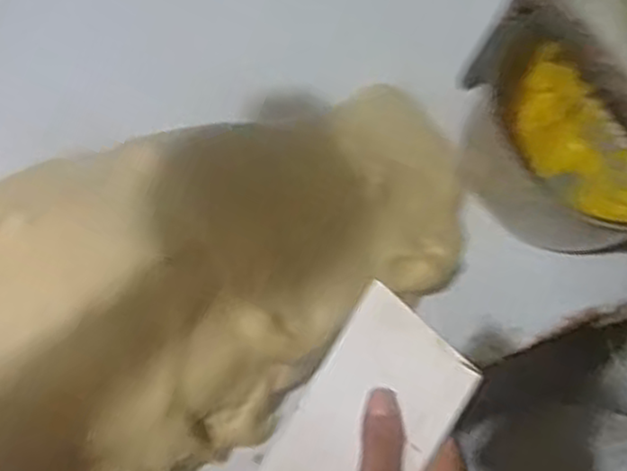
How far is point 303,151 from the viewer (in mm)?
763

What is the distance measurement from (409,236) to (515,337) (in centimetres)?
14.9

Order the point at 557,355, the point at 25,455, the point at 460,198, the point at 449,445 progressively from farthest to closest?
the point at 557,355, the point at 460,198, the point at 25,455, the point at 449,445

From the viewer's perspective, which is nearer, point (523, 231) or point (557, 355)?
point (523, 231)

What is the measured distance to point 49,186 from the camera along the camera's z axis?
65.3 centimetres

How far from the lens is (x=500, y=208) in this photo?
0.830m

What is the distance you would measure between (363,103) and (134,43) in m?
0.471

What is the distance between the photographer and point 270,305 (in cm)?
66.2

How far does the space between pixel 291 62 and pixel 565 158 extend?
1.593 ft

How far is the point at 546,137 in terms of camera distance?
85.7cm

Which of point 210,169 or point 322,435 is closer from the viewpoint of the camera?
point 322,435

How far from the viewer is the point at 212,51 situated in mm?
1146

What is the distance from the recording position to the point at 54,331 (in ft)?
2.020

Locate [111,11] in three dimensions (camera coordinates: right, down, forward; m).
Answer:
(-0.320, -0.357, 1.082)

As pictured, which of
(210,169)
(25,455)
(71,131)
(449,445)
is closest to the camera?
(449,445)

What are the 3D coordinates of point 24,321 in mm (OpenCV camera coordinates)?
(-254, 76, 611)

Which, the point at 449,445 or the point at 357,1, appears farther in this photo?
the point at 357,1

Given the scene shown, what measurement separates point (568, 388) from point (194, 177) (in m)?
0.895

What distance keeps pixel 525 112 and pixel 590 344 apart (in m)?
0.612

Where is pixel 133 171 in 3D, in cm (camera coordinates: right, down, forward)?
(-17.6, -6.2, 68.1)

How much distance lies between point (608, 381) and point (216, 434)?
2.711 ft

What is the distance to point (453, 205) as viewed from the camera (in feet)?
2.616

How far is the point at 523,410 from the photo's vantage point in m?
1.376
